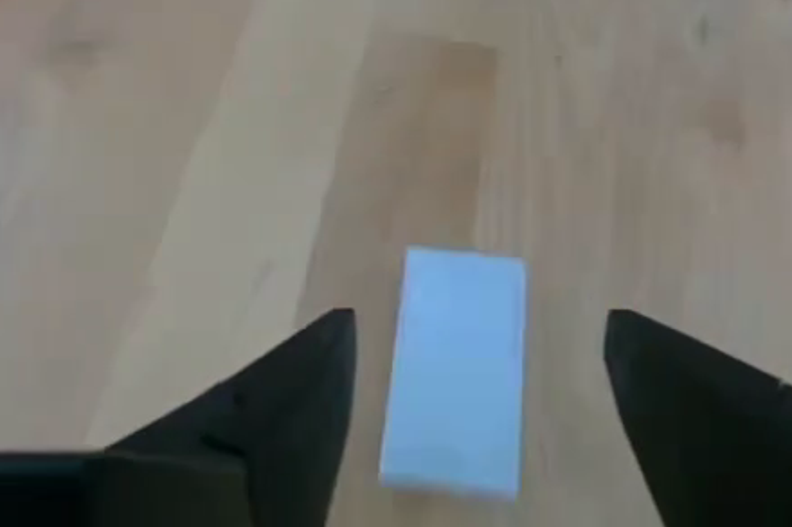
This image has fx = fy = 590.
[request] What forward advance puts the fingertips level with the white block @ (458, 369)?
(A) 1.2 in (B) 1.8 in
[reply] A
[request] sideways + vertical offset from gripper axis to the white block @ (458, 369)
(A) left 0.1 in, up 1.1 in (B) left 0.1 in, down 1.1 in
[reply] B
